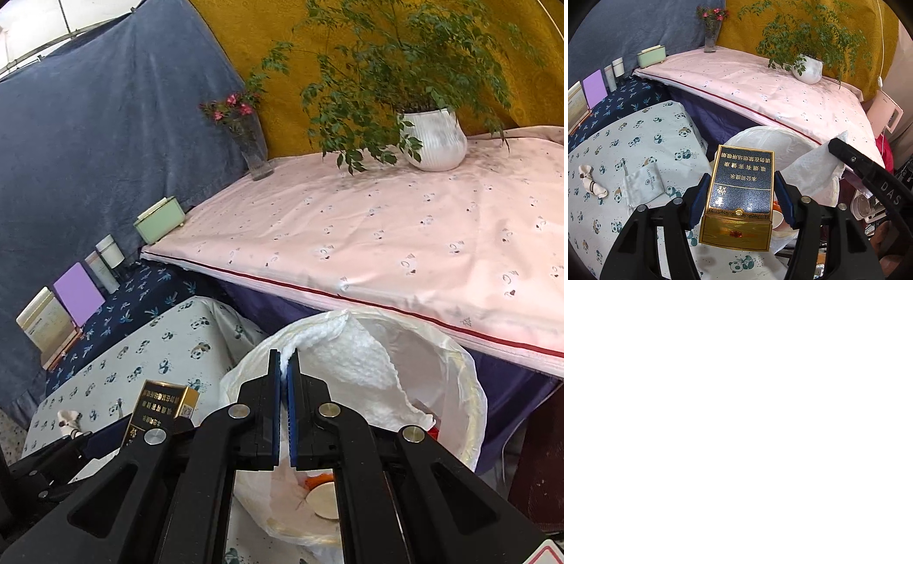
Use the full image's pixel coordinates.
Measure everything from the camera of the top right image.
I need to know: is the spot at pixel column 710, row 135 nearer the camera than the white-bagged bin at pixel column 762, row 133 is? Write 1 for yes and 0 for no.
0

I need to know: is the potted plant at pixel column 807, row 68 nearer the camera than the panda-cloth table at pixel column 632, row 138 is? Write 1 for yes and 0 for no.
0

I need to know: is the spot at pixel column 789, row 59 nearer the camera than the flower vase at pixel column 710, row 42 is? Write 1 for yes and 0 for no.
1

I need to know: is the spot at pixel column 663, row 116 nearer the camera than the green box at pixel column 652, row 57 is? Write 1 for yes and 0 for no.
1

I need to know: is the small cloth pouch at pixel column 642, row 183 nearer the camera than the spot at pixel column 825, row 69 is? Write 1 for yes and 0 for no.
1

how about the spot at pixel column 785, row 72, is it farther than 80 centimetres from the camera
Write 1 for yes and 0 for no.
0

